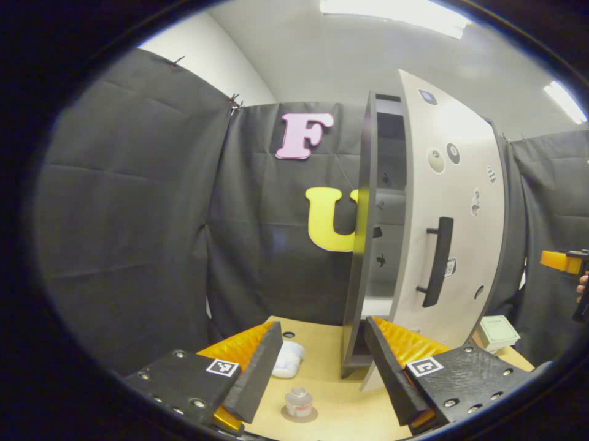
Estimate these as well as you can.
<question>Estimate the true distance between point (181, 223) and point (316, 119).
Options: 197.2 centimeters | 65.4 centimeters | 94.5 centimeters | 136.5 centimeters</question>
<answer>94.5 centimeters</answer>
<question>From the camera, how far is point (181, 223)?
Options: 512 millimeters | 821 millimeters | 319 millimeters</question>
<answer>821 millimeters</answer>
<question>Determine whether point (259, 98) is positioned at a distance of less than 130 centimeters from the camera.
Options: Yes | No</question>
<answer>No</answer>
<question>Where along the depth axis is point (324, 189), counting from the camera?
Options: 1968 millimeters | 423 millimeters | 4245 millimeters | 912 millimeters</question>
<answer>912 millimeters</answer>
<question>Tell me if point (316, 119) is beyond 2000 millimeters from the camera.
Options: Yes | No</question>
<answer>No</answer>
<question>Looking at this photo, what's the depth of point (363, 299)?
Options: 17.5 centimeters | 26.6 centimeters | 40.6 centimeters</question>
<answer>40.6 centimeters</answer>
